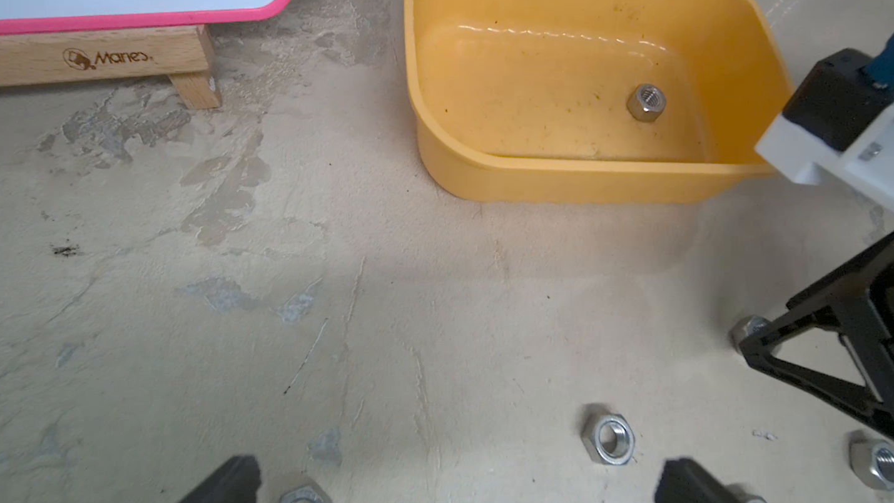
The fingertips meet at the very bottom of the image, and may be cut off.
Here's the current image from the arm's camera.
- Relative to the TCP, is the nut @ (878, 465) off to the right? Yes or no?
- Yes.
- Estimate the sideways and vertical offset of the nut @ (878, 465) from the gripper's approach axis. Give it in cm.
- Move 24.7 cm to the right and 13.9 cm down.
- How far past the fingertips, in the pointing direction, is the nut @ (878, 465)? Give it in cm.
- About 10.6 cm along the axis.
